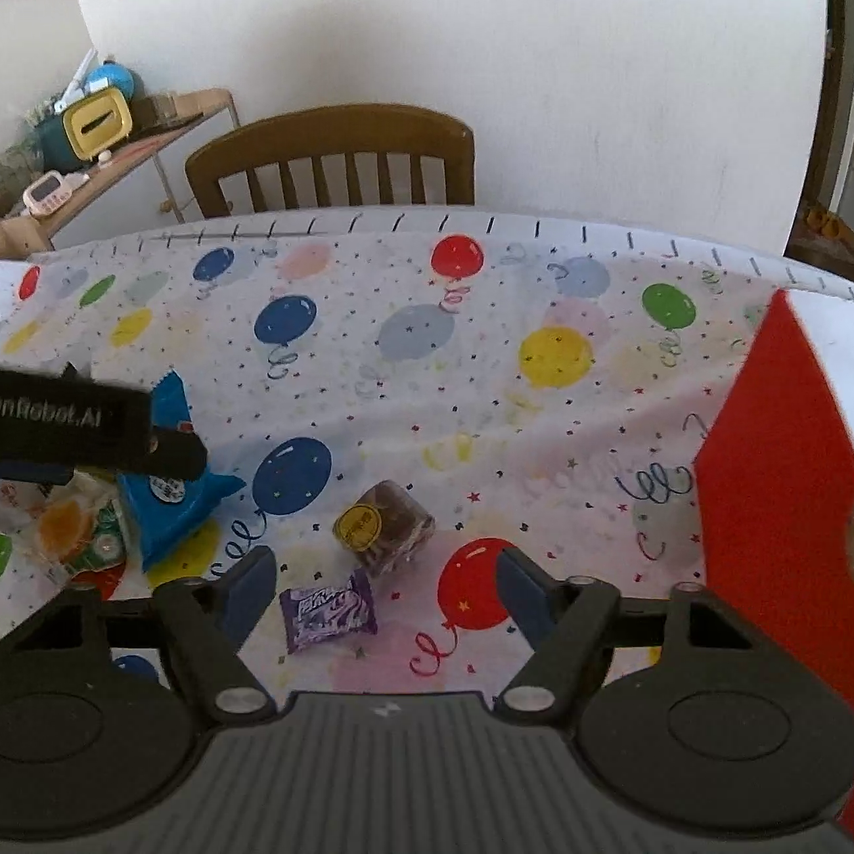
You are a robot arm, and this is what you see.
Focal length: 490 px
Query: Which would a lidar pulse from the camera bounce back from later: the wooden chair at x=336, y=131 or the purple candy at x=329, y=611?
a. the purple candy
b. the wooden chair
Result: b
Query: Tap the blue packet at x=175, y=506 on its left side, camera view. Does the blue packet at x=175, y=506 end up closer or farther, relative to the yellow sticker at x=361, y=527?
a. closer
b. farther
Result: a
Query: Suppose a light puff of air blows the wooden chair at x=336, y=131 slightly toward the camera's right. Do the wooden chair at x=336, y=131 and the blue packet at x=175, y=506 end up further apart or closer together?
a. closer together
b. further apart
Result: b
